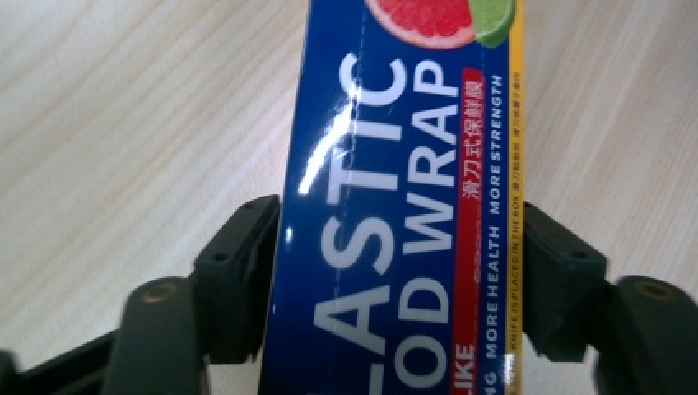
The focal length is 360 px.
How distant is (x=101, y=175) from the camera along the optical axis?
0.371 feet

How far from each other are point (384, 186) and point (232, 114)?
76 millimetres

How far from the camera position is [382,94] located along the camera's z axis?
7.1 cm

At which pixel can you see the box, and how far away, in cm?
(395, 206), 6.9 cm

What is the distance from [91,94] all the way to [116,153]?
0.071 ft

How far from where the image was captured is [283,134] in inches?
4.88

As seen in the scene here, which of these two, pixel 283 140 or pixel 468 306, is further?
pixel 283 140

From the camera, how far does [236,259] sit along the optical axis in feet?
0.223

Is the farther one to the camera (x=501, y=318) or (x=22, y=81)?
(x=22, y=81)

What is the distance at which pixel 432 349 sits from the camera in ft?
0.214

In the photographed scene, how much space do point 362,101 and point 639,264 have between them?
136mm

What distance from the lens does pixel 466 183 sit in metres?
0.070

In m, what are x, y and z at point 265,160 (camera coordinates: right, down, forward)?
(-0.028, -0.013, 0.122)

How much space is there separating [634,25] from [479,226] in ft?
0.494

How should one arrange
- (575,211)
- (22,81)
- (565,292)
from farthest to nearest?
(575,211), (22,81), (565,292)

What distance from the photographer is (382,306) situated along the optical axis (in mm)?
66

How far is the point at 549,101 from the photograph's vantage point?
5.57 inches

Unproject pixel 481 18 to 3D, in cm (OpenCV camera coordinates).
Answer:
(2.8, -3.8, 7.5)
